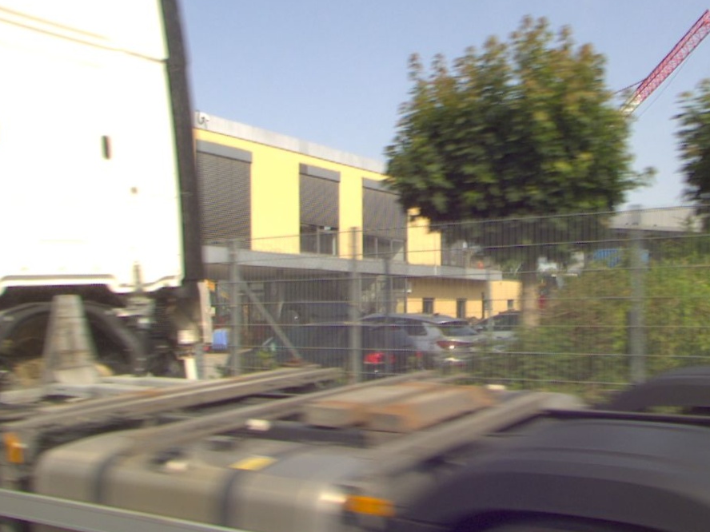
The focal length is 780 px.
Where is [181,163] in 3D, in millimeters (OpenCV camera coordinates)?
(-1229, -697, 5782)

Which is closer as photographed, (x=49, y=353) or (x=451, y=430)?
(x=451, y=430)

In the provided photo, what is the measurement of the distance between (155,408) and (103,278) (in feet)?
5.15

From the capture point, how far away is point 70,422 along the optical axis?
11.9ft

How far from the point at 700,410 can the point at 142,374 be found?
355 centimetres

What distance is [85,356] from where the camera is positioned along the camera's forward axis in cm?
500

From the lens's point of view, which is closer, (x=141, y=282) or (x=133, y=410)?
(x=133, y=410)

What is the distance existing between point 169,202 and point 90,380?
55.3 inches

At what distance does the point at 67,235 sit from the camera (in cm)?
505

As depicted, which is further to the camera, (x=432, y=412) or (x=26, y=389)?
(x=26, y=389)

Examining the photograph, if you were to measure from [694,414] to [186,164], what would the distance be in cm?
392

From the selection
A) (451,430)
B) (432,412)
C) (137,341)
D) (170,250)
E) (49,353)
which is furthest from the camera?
(170,250)

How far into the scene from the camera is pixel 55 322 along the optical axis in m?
4.88

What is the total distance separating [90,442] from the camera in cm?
394

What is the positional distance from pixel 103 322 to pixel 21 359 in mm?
530

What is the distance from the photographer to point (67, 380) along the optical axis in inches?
190

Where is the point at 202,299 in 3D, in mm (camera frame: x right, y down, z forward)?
(-1139, 257, 6047)

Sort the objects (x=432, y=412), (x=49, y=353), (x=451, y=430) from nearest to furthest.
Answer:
(x=432, y=412) → (x=451, y=430) → (x=49, y=353)

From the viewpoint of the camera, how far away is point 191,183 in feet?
19.4

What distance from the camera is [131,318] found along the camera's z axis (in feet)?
18.0

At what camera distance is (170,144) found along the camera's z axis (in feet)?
18.9

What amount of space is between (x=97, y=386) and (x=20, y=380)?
442mm

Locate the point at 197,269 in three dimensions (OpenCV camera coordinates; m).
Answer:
(-1.14, 0.03, 5.84)
